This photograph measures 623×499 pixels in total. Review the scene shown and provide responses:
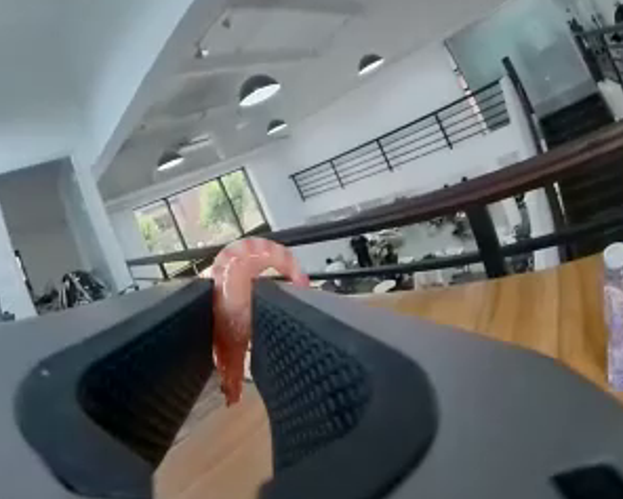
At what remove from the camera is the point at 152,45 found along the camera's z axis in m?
1.155

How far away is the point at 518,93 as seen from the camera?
3978 mm

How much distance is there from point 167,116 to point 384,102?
154.75 inches

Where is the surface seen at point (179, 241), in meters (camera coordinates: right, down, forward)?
(-2.448, -0.062, 5.806)

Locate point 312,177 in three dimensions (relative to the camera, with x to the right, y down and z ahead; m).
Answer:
(0.052, -1.547, 7.014)

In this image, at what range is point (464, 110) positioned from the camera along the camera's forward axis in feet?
15.825

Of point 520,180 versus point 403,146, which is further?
point 403,146

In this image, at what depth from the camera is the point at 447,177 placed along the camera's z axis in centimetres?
535.7

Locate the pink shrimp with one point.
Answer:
[245, 262]

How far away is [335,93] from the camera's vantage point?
19.152 ft

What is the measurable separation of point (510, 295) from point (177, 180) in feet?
19.208

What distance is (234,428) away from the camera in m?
0.711

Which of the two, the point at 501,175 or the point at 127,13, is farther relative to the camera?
the point at 127,13

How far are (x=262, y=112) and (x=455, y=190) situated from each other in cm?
573.9

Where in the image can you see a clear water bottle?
[621,316]

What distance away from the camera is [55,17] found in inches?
62.94

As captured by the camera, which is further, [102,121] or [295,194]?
[295,194]

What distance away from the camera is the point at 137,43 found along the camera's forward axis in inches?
48.36

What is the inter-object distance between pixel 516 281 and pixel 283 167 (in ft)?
22.813
